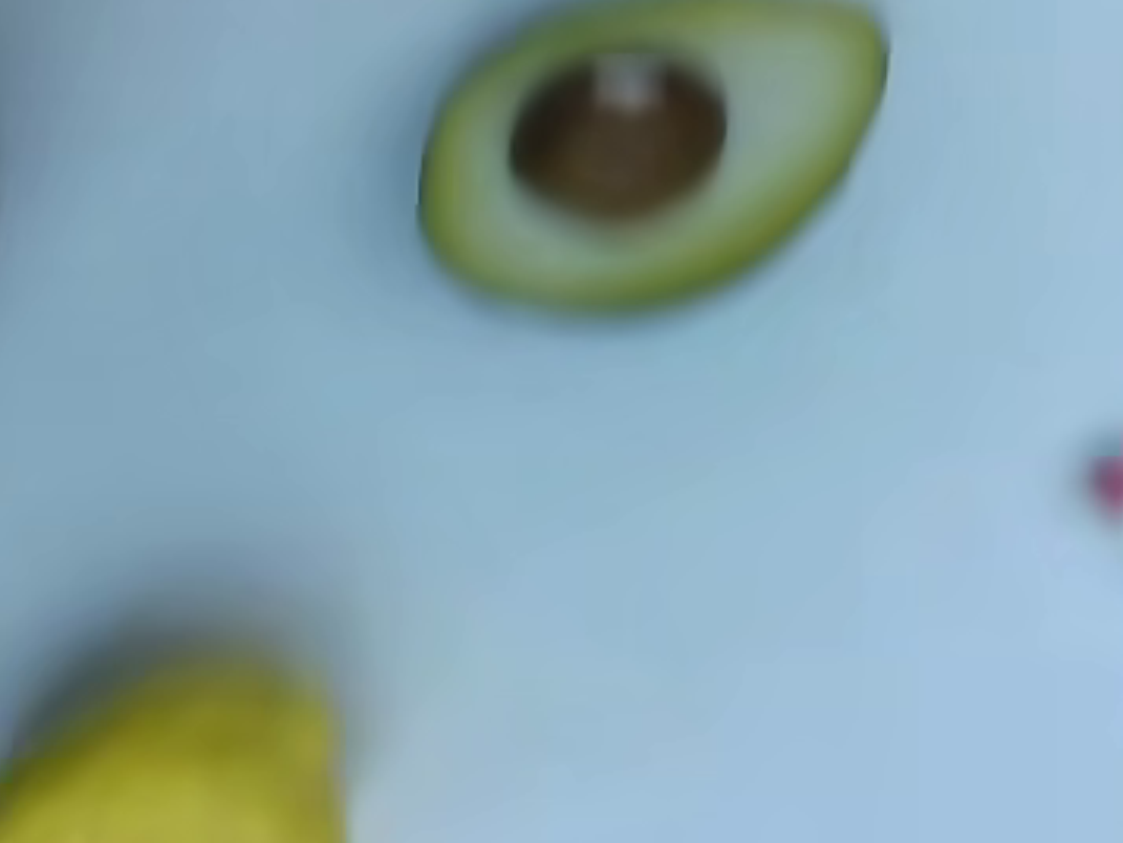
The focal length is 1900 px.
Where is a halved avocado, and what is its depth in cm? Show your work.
Position in the image: (649, 146)
Opposite edges: (429, 147), (857, 147)
Apparent span = 857 - 429 = 428 px
True span ≈ 8.0 cm
Distance = focal length * true span / apparent span = 1900 * 8.0 / 428 = 35.5 cm
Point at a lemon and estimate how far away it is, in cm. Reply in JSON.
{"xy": [155, 819], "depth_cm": 33.4}
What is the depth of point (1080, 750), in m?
0.377
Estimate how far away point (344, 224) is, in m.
0.386
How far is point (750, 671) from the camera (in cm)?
38.1
